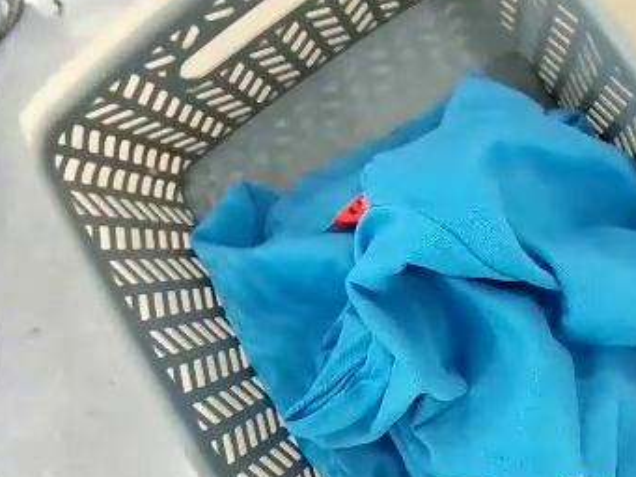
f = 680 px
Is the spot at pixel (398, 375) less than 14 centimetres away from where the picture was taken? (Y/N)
N.
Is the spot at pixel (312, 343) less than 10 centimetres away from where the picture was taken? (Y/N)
N.
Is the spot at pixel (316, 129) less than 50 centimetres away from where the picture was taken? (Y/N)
Y.
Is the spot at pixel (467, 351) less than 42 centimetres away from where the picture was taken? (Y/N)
Y.
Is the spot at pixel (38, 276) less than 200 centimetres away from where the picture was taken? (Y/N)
Y.
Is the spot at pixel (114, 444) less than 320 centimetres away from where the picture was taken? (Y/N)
Y.
